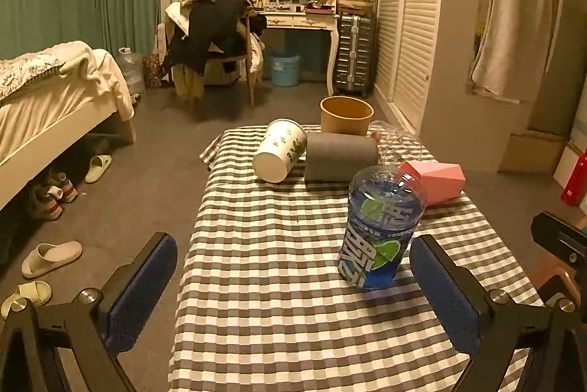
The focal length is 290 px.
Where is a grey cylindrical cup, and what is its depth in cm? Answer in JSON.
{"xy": [335, 156], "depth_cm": 38.5}
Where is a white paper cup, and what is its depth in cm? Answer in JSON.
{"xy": [283, 144], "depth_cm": 40.1}
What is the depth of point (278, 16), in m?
2.177
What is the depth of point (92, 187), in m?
1.163
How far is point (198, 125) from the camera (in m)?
1.822
